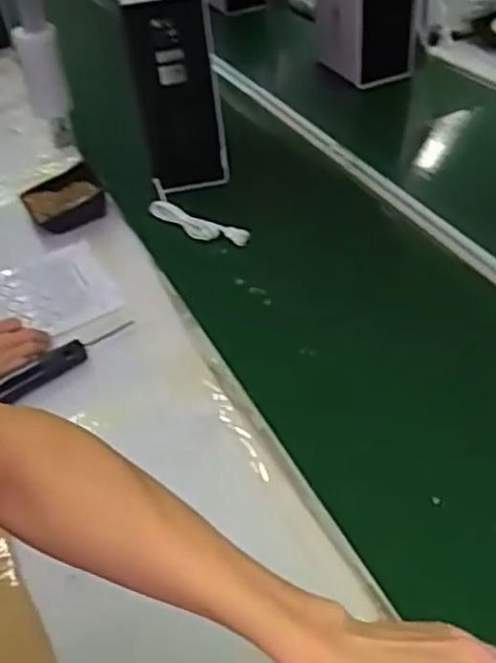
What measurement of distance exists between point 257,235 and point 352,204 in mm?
185

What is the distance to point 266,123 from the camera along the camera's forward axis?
1.548 metres

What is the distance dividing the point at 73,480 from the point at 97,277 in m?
0.718

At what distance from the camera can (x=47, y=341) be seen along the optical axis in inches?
40.29

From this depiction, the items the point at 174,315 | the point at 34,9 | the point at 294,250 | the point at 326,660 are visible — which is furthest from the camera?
the point at 34,9

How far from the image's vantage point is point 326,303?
1.033 m

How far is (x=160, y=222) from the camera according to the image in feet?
4.255

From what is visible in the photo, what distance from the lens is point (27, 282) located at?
115.0cm

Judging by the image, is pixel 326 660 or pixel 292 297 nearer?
pixel 326 660

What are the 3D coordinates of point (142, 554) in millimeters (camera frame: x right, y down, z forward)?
(-65, 136, 442)

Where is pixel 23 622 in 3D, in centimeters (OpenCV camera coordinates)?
(-21.5, 27.7, 69.4)

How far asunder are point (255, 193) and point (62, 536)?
3.241 feet

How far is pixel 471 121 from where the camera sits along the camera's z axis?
1657 mm

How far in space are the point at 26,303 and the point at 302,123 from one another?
0.791 meters

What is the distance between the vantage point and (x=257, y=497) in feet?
2.686

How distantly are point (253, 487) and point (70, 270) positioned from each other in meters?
0.518

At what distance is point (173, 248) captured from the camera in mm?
1270

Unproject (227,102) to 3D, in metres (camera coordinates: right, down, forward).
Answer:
(-0.046, -0.519, 1.608)

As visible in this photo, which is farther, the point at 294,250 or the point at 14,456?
the point at 294,250

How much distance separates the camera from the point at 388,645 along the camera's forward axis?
0.421m

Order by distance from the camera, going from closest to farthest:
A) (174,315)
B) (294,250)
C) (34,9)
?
(174,315) < (294,250) < (34,9)

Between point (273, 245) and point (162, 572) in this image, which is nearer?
point (162, 572)

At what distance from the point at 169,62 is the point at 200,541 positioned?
1.024 m
